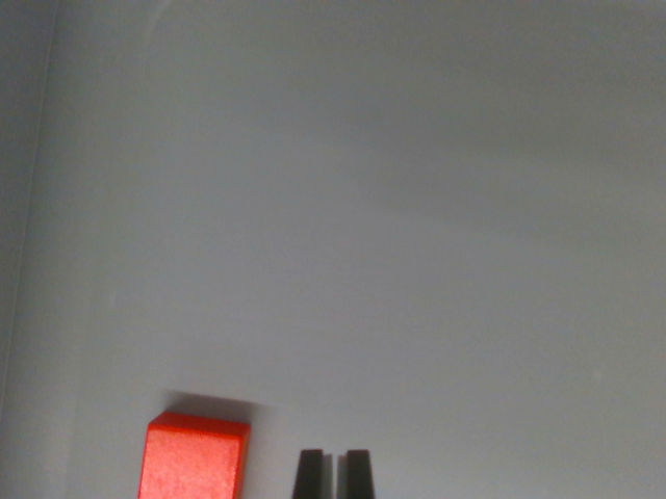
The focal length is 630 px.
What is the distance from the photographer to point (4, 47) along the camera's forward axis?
0.265 meters

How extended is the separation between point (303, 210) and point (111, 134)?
9.7 cm

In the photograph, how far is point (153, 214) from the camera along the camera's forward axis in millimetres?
305

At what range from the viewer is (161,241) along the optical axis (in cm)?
30.5

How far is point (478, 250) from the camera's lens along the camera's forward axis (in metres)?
0.301

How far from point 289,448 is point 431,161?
15.3cm

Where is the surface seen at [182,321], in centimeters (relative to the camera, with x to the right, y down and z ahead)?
(-7.5, 3.2, 30.7)

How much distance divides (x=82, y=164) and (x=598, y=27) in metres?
0.249

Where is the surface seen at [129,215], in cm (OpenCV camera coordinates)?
(-9.9, -1.9, 30.5)

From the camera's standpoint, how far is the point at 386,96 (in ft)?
0.982

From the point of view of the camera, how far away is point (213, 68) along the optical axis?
0.301 m

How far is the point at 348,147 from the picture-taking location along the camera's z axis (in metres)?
0.301

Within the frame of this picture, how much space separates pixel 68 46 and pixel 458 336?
8.99 inches

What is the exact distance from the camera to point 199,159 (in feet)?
0.995

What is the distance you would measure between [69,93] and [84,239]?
2.72 inches

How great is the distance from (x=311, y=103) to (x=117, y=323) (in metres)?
0.141

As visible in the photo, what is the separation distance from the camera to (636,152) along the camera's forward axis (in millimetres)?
297

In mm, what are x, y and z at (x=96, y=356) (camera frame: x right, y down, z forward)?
(-116, 48, 309)
